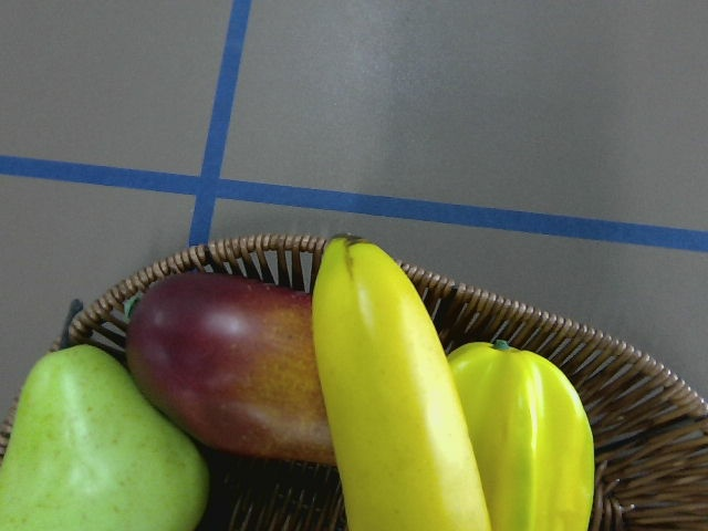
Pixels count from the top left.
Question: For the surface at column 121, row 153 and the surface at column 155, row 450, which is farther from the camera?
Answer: The surface at column 121, row 153.

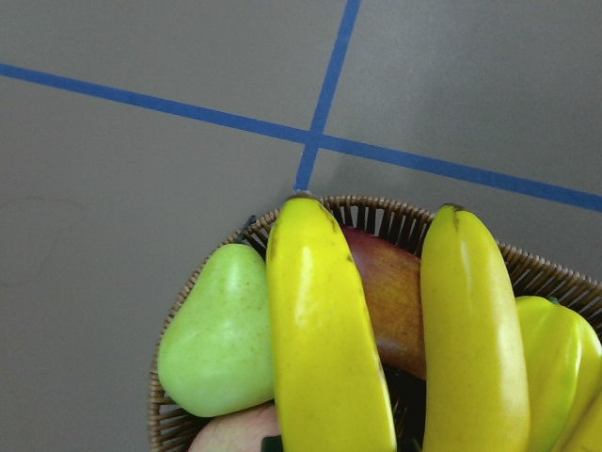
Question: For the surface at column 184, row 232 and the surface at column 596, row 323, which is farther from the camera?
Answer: The surface at column 184, row 232.

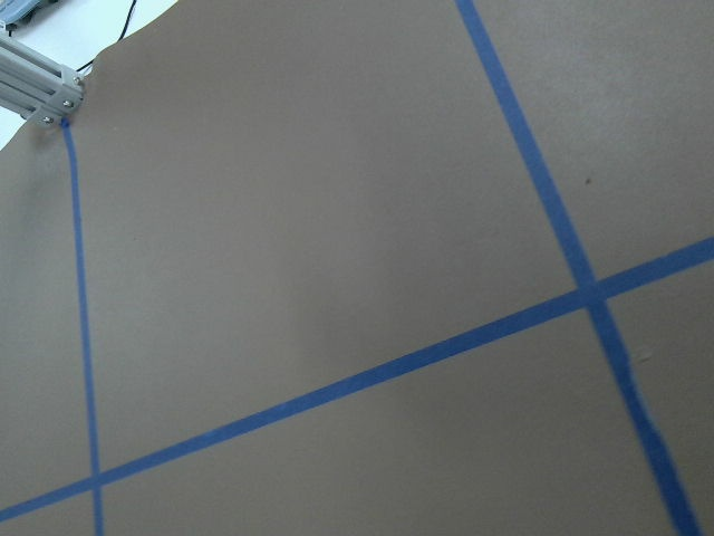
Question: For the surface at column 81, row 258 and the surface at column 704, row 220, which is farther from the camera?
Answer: The surface at column 81, row 258.

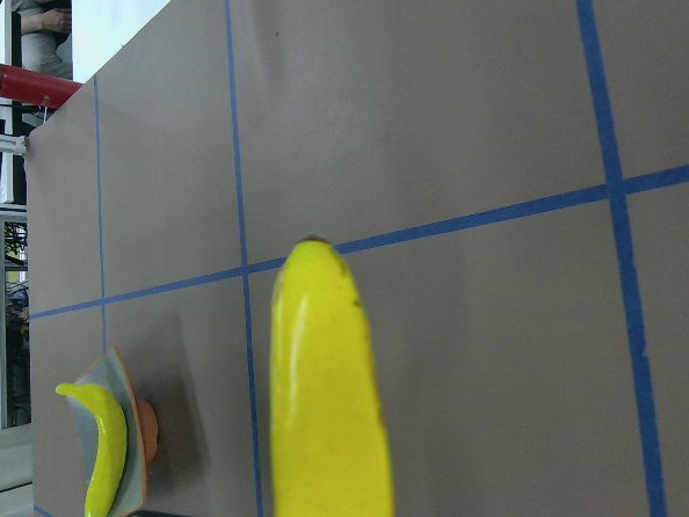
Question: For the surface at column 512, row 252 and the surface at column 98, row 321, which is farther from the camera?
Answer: The surface at column 98, row 321.

